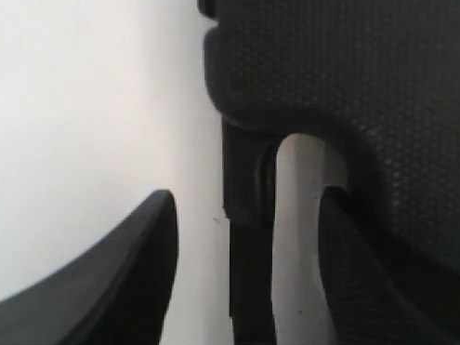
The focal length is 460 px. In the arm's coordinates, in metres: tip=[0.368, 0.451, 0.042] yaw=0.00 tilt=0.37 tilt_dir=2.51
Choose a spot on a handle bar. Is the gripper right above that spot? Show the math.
Handle bar: at (247, 280)
Going straight down, the gripper lands at: (263, 226)
Offset right in the picture ≈ -0.007 m
Offset up in the picture ≈ -0.022 m
Picture right, in the arm's axes = (cos(yaw), sin(yaw)) = (cos(0.00), sin(0.00)) = (1.000, 0.000)
Picture up, in the arm's axes = (-sin(yaw), cos(yaw)) = (0.000, 1.000)
Move = offset right × picture right + offset up × picture up = -0.007 × (1.000, 0.000) + (-0.022) × (0.000, 1.000) = (-0.007, -0.022) m
New position = tip + move = (0.368, 0.451) + (-0.007, -0.022) = (0.361, 0.429) m
Distance to move = √((-0.007)² + (-0.022)²) = 0.023 m
Lined up (within 0.02 m)? 0.023 ≥ 0.02, so no
